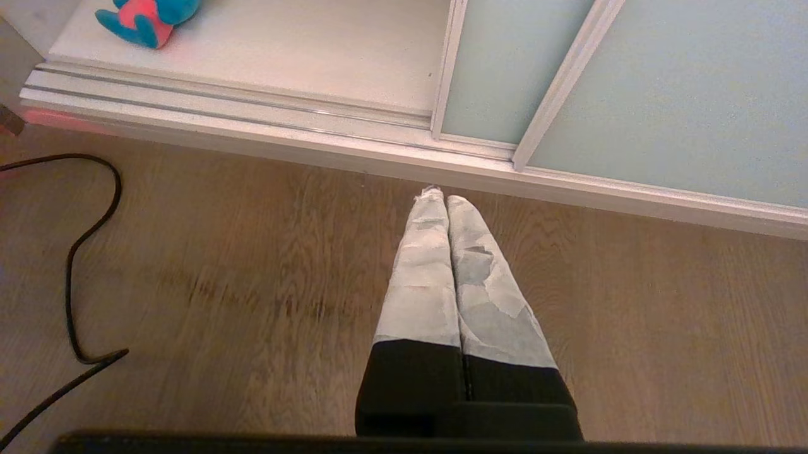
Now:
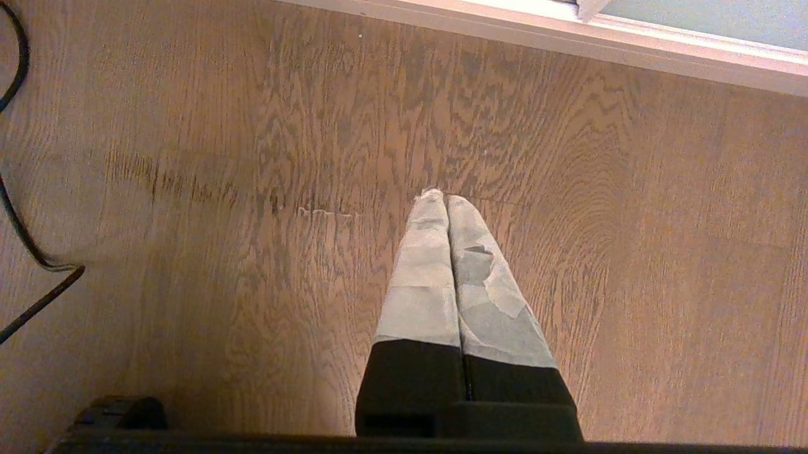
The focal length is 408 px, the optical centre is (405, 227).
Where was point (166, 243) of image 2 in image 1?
[192, 342]
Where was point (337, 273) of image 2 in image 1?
[338, 368]
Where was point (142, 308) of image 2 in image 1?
[159, 402]
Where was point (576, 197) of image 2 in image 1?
[535, 300]
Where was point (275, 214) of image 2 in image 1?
[289, 316]
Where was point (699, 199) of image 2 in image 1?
[635, 299]
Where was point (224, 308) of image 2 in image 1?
[234, 402]
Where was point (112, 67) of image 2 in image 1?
[177, 206]
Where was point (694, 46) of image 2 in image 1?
[598, 187]
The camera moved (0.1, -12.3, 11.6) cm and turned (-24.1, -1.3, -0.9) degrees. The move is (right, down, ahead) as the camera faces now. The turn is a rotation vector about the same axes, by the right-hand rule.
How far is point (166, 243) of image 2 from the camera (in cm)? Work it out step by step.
In image 1: (192, 342)
Lens distortion: small
Corrected for the turn = (192, 342) rotated by (24.1, 1.3, 0.9) degrees = (209, 164)
Shift in y = 164 − 243 = -79 px
Pixels from centre = 164 − 227 = -63 px
Depth = (focal length × move down − pixels from centre × move ahead) ÷ shift = (408 × (-12.3) − (-63) × 11.6) ÷ (-79) = (-5018.4 − (-730.8)) ÷ (-79) = -4287.6 ÷ (-79) = 54.3 cm
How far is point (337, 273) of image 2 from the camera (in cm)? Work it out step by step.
In image 1: (338, 368)
Lens distortion: small
Corrected for the turn = (338, 368) rotated by (24.1, 1.3, 0.9) degrees = (350, 190)
Shift in y = 190 − 273 = -83 px
Pixels from centre = 190 − 227 = -37 px
Depth = (focal length × move down − pixels from centre × move ahead) ÷ shift = (408 × (-12.3) − (-37) × 11.6) ÷ (-83) = (-5018.4 − (-429.2)) ÷ (-83) = -4589.2 ÷ (-83) = 55.3 cm
